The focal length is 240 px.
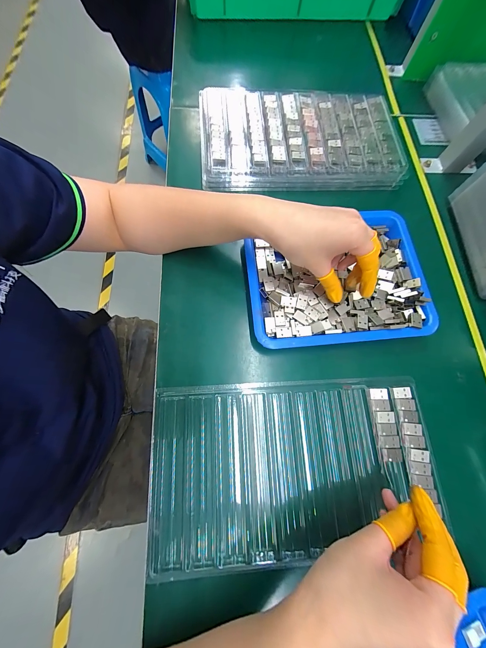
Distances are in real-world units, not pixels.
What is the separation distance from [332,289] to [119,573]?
122.6 cm

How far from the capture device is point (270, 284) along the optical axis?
0.939 ft

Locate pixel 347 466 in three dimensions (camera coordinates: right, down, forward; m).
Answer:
(0.110, 0.150, 0.248)

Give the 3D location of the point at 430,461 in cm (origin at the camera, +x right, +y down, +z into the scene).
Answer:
(19.4, 14.2, 24.3)

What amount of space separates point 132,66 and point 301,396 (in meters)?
1.305

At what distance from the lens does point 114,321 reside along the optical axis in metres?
0.453

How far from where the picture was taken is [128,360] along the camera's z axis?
1.356 feet

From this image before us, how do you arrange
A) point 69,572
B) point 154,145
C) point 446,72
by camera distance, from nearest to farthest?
1. point 446,72
2. point 69,572
3. point 154,145

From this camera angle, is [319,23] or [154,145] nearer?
[319,23]

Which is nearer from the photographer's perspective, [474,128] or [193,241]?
[193,241]

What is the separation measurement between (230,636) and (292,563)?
68 millimetres

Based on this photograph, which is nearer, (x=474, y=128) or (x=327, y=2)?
(x=474, y=128)

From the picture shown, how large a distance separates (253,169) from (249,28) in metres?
0.447

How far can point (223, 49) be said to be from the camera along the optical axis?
20.63 inches

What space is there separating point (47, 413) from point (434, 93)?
81.4 centimetres

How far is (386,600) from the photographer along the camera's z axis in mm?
150

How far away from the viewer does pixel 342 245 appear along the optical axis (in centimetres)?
21.6

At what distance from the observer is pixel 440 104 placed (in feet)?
1.540

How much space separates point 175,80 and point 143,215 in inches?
12.51

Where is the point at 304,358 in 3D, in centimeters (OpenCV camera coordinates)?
(7.5, 4.3, 28.6)

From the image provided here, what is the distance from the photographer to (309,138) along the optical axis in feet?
1.123

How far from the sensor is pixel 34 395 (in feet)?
0.796

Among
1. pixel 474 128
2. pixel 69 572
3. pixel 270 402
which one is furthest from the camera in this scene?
pixel 69 572
